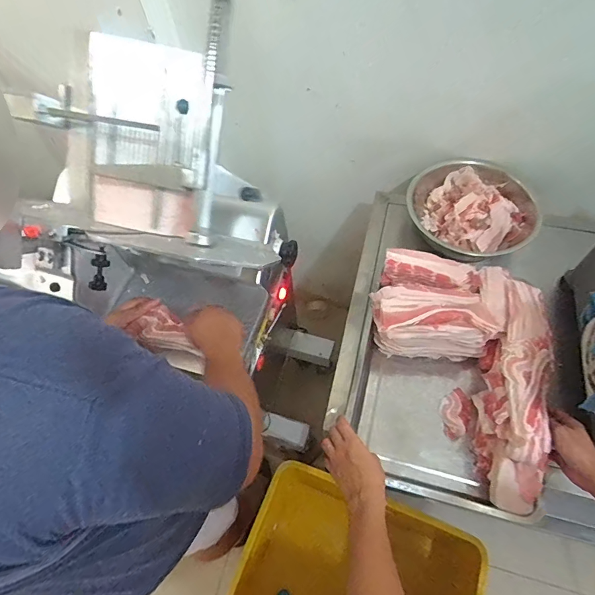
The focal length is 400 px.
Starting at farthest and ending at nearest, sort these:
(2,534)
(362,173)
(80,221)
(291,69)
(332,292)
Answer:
(332,292) > (362,173) > (291,69) > (80,221) > (2,534)

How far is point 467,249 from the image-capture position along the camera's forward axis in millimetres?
897

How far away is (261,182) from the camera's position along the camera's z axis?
1305 millimetres

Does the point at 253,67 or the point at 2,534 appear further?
the point at 253,67

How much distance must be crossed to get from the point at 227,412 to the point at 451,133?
117.6 cm

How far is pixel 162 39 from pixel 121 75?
0.827 feet

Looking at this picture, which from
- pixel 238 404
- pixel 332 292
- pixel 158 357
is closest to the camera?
pixel 158 357

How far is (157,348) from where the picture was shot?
0.80 meters

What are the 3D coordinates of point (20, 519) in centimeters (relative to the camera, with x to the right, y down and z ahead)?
(-18.2, 14.6, 26.3)

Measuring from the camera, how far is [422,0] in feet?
2.61

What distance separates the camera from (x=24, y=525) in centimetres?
26.6

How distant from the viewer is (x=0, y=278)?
2.682 feet

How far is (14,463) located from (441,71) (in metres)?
1.22

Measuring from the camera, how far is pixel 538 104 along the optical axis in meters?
0.87

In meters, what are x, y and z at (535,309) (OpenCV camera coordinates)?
(0.425, 0.022, 0.717)

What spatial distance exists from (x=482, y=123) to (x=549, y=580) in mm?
1349

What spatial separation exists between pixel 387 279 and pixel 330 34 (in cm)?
55.0

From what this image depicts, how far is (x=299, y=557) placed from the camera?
108.6 cm

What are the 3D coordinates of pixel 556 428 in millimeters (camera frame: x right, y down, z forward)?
(414, 209, 641)

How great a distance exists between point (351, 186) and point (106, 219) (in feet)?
2.14

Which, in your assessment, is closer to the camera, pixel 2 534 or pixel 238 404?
pixel 2 534

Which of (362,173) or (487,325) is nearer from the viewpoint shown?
(487,325)

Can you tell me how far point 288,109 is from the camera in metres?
1.07
